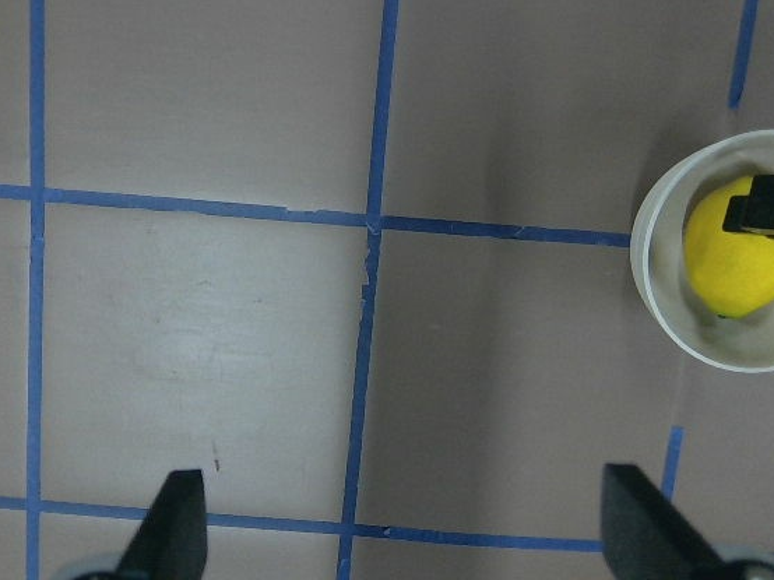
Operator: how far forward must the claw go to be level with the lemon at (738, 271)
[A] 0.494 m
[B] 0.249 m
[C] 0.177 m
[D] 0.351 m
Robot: [B]
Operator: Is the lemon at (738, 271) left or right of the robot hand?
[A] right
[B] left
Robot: [A]
